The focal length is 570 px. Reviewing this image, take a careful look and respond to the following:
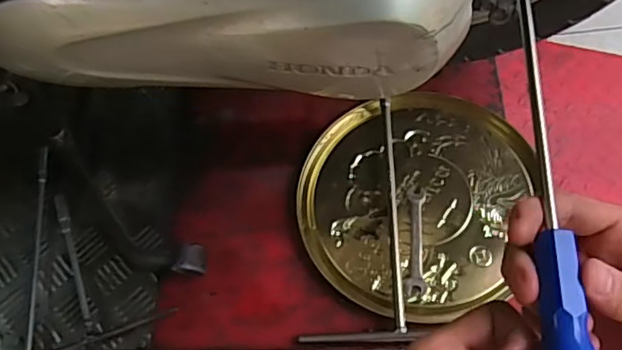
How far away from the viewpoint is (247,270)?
2.017 feet

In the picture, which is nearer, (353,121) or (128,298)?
(128,298)

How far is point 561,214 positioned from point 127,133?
1.881ft

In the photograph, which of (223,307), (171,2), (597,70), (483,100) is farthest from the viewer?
(597,70)

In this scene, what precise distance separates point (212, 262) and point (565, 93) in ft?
2.015

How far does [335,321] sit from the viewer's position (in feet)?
1.906

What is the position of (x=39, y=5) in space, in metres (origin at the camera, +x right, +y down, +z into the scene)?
(-0.176, -0.110, 0.373)

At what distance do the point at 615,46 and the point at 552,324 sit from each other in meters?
0.971

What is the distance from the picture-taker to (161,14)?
0.371 meters

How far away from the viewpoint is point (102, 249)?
64.6cm

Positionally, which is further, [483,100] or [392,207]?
[483,100]

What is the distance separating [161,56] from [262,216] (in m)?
0.277

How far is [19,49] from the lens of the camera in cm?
40.3

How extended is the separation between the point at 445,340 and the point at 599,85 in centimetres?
81.0

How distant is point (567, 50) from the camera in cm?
95.3

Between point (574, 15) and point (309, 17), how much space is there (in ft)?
1.067

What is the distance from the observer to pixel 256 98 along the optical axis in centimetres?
70.7

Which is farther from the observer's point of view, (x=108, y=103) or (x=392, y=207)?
(x=108, y=103)

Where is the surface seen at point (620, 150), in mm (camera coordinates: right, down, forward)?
(473, -38, 879)

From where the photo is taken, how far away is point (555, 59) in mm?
930

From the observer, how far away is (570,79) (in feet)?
3.002

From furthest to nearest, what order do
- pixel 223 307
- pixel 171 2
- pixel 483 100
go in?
pixel 483 100, pixel 223 307, pixel 171 2

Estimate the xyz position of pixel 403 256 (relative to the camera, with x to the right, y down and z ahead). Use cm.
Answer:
(9.7, 8.4, 59.9)
